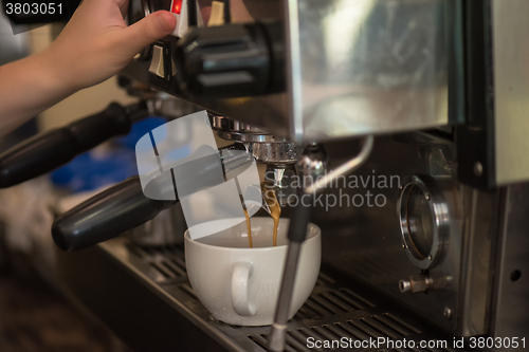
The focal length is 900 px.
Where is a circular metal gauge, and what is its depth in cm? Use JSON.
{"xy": [422, 220], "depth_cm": 61.9}
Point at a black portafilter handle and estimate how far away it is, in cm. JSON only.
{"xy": [106, 216], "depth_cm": 62.8}
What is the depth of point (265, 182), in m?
0.612
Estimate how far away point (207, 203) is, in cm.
82.6
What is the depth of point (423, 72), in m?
0.514
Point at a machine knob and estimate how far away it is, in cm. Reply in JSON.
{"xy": [232, 60], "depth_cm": 49.0}
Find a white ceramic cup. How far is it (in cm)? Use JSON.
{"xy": [249, 271], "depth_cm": 62.1}
